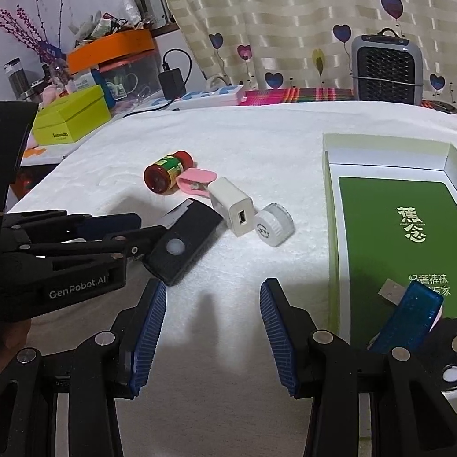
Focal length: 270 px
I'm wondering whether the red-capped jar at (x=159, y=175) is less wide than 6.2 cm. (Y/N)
Y.
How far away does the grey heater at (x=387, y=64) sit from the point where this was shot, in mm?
285 mm.
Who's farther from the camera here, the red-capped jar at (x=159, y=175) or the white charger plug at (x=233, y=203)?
The red-capped jar.
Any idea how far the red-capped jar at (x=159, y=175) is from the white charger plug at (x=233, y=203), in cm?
10.0 cm.
